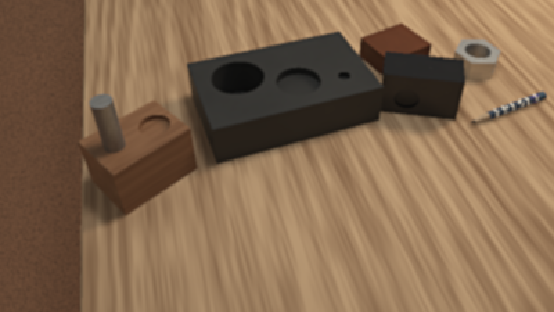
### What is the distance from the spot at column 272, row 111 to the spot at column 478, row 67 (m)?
0.210 m

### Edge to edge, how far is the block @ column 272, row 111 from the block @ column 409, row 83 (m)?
0.004 m

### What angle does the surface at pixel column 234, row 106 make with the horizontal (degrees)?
0 degrees

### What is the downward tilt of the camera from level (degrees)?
46 degrees

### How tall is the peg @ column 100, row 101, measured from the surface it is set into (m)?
0.042 m

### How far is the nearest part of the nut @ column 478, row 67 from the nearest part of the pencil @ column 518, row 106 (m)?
0.039 m

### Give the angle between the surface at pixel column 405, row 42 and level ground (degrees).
0 degrees

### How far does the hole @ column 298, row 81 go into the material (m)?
0.008 m

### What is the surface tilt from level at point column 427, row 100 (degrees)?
90 degrees

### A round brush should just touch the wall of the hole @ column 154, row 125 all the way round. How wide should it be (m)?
0.023 m

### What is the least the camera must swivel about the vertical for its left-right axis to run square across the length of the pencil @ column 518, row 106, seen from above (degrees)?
67 degrees

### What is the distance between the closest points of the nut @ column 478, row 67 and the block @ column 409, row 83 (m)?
0.031 m

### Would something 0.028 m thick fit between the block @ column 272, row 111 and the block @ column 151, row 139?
no

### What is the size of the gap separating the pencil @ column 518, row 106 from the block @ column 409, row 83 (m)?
0.012 m

